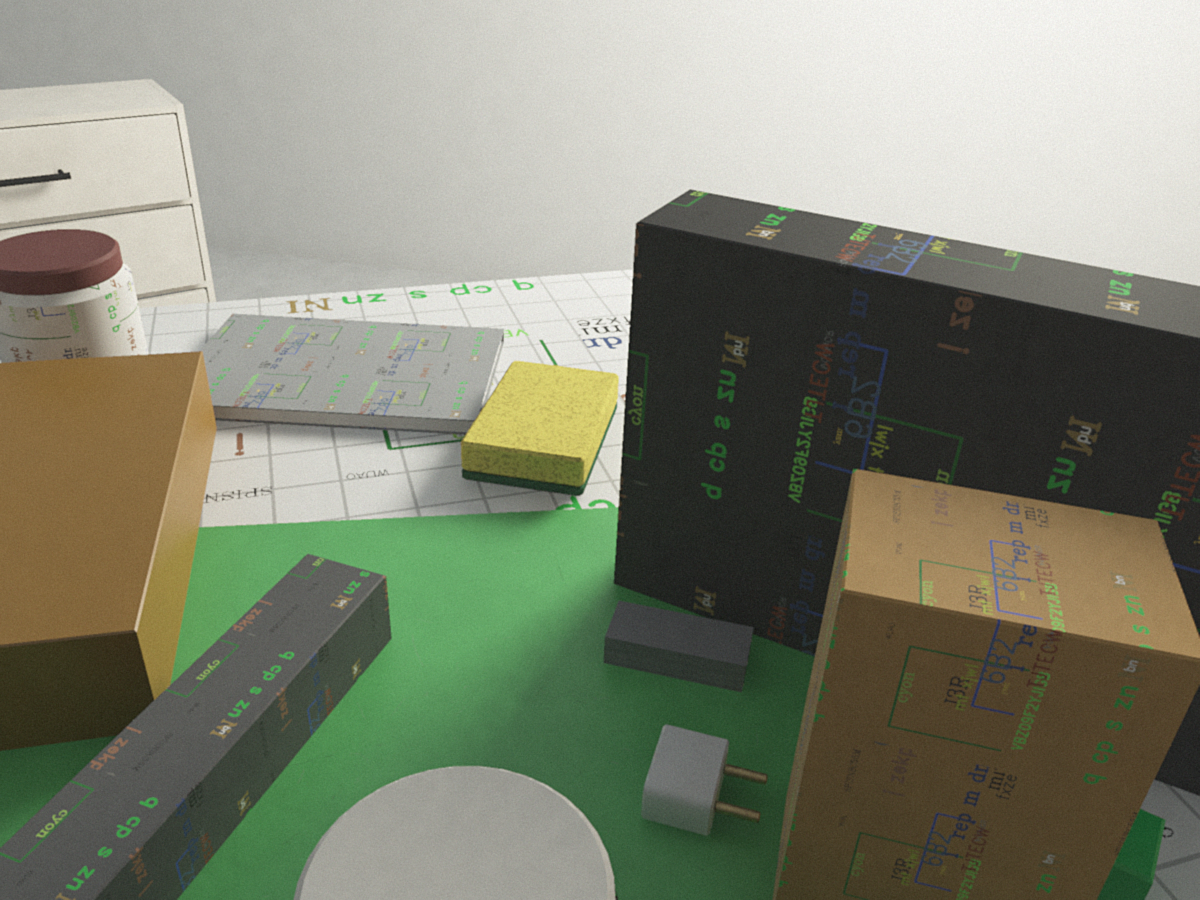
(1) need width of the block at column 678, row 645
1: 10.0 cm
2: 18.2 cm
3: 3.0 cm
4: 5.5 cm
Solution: 3
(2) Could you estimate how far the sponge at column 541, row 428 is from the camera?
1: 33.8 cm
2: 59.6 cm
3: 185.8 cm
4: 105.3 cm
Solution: 2
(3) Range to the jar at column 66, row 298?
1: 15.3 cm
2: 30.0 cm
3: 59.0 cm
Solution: 3
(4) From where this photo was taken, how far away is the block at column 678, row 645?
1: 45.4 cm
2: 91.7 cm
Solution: 1
